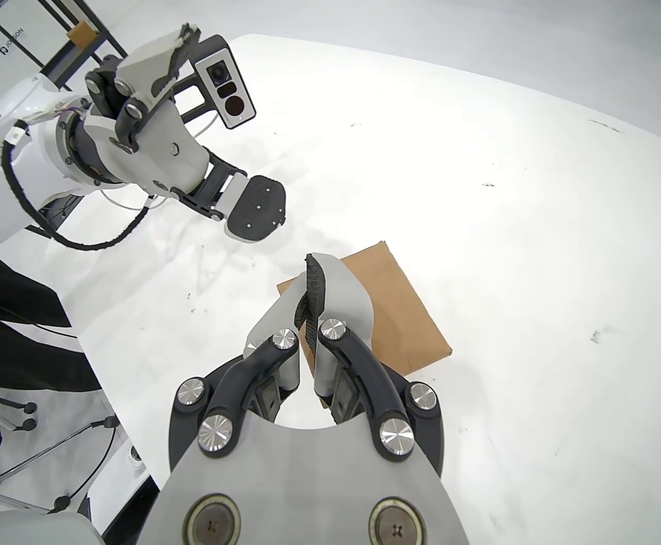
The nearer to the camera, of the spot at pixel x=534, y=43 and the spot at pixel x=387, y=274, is the spot at pixel x=387, y=274.
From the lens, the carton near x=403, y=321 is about 14.9 centimetres away.
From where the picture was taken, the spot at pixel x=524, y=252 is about 21.2 centimetres away.
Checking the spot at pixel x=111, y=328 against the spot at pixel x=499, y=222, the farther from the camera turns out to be the spot at pixel x=111, y=328.
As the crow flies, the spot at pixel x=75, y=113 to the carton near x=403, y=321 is 27.3 centimetres.
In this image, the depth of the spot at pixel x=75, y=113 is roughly 16.9 centimetres.
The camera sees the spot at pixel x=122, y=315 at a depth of 32.3 centimetres.
